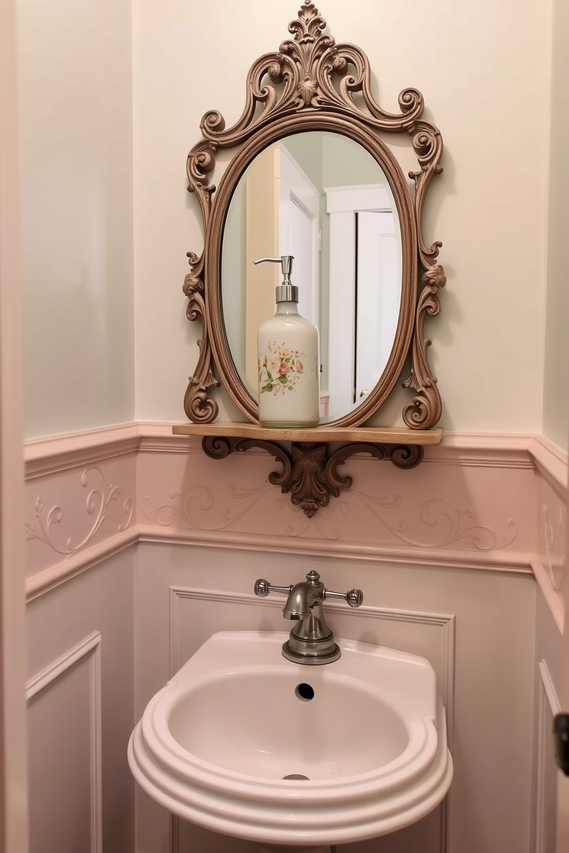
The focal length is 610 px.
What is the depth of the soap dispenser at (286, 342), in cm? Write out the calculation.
Edge pixels: (285, 255), (290, 427)
Real size ≈ 29.4 cm
Apparent size = √((290 − 285)² + (427 − 255)²) = 172 px
Distance from the camera = focal length × real size / apparent size = 610 × 29.4 / 172 = 104.3 cm
